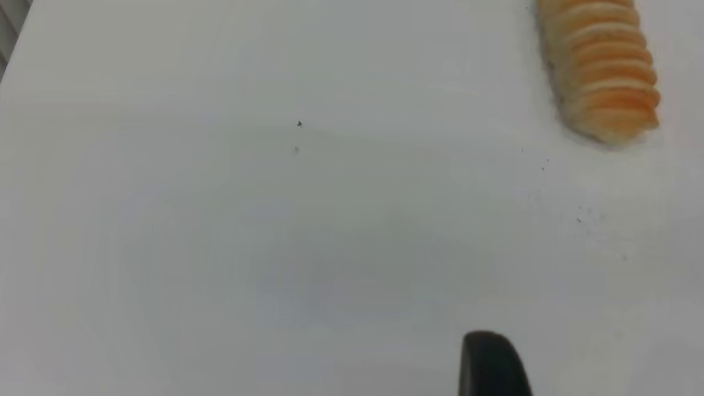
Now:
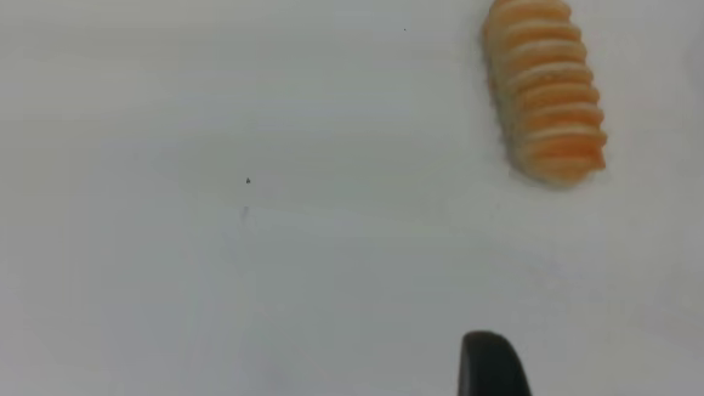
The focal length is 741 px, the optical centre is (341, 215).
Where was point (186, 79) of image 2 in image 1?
[244, 33]
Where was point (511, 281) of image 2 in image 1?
[561, 231]
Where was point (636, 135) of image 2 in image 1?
[688, 102]
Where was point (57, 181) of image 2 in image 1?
[115, 117]
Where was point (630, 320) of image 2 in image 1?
[684, 273]
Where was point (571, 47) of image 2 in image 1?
[624, 12]
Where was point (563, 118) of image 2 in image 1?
[617, 73]
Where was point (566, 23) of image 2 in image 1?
out of view
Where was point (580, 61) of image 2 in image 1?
[634, 25]
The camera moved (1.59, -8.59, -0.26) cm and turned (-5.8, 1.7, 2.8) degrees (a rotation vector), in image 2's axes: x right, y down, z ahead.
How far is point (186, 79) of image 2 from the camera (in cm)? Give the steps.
Match in image 1: (244, 33)
Lens distortion: small
Without the rotation = (244, 33) rotated by (5.8, -1.7, -2.8) degrees = (207, -44)
Disparity in y = -44 - 79 = -123 px
Pixels from centre = -44 - 215 = -259 px
Depth = (focal length * move down - pixels from centre * move ahead) / disparity = (741 * (-8.59) - (-259) * (-0.26)) / (-123) = (-6365.19 - 67.34) / (-123) = -6432.53 / (-123) = 52.3 cm
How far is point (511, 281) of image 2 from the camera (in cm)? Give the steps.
Match in image 1: (561, 231)
Lens distortion: small
Without the rotation = (561, 231) rotated by (5.8, -1.7, -2.8) degrees = (537, 146)
Disparity in y = 146 - 281 = -135 px
Pixels from centre = 146 - 215 = -69 px
Depth = (focal length * move down - pixels from centre * move ahead) / disparity = (741 * (-8.59) - (-69) * (-0.26)) / (-135) = (-6365.19 - 17.94) / (-135) = -6383.13 / (-135) = 47.3 cm
